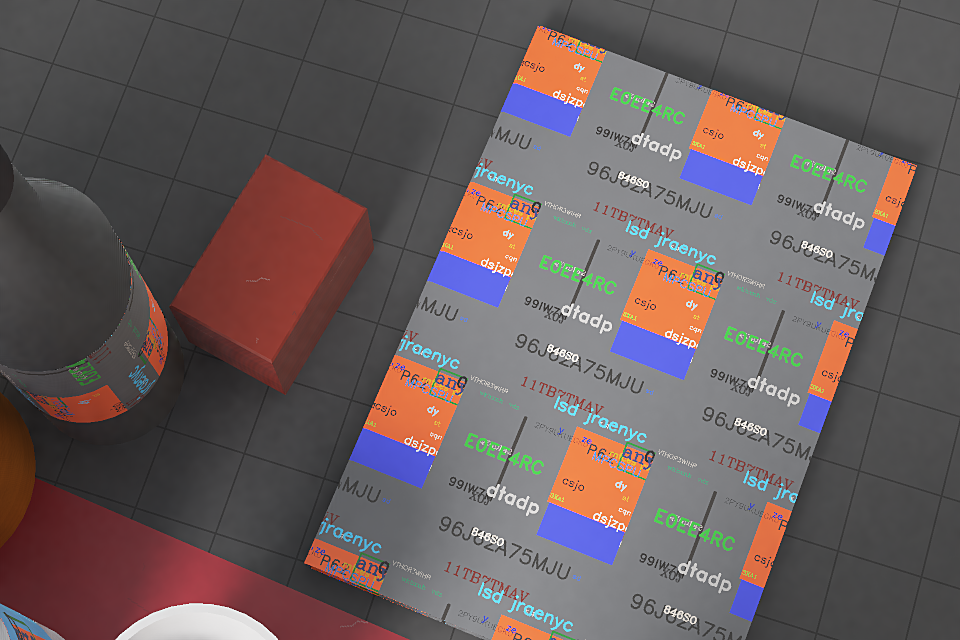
### the book at [615, 361] further than 15 in from cam
Yes or no?
Yes

### How far does the point at [521, 450] lie from the point of view of this shot? A rough figure will do.
Around 28 in

### The block at [274, 274] is how far from the camera? A rough figure will do.
Around 27 in

### Tell me the distance from the viewpoint to the point at [645, 138]. A rough figure will do.
Around 29 in

